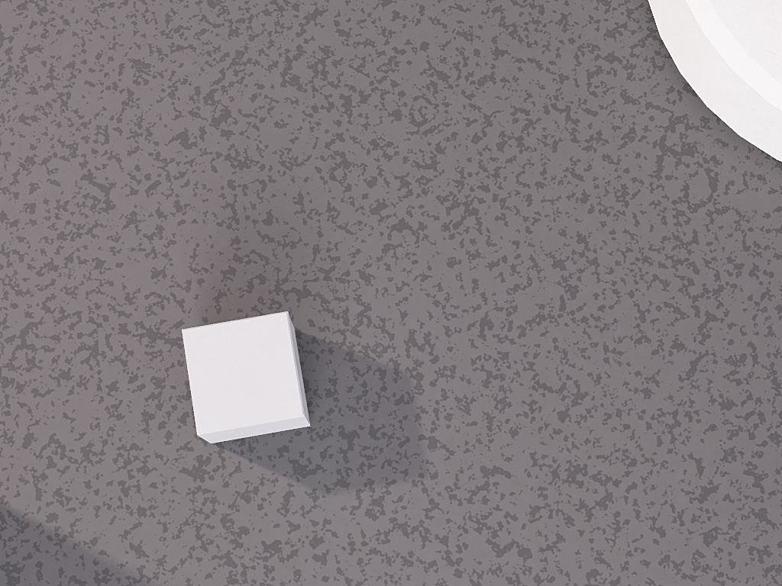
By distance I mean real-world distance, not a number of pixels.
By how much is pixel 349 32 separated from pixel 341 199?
5.0 cm

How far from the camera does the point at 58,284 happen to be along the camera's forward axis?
0.346 m

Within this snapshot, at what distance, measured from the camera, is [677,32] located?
1.134 ft

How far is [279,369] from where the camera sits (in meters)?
0.315

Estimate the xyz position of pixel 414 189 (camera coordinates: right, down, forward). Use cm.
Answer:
(0.7, -2.9, 35.3)

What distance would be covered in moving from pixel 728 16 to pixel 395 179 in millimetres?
99

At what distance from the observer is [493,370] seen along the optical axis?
0.343 meters

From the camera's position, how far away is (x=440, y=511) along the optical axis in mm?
335

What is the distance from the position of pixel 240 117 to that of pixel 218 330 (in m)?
0.071

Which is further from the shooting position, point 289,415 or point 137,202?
point 137,202

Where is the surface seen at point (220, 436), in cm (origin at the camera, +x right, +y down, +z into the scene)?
(-4.4, 3.7, 32.3)

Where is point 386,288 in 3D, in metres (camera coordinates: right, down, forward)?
(-0.001, -0.001, 0.347)

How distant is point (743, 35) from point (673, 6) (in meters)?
0.024

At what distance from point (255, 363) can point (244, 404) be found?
1.1 centimetres

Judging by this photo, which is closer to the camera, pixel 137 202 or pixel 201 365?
pixel 201 365

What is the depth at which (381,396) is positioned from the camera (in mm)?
341

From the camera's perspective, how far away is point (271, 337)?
31.6 cm

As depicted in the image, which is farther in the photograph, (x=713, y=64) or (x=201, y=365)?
(x=713, y=64)

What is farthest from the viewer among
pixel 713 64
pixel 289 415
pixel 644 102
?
pixel 644 102

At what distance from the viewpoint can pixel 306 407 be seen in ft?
1.100

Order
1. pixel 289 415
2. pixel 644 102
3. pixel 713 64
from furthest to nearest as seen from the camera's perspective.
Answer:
pixel 644 102 > pixel 713 64 > pixel 289 415

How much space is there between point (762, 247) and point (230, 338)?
151 millimetres

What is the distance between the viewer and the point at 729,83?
335 mm
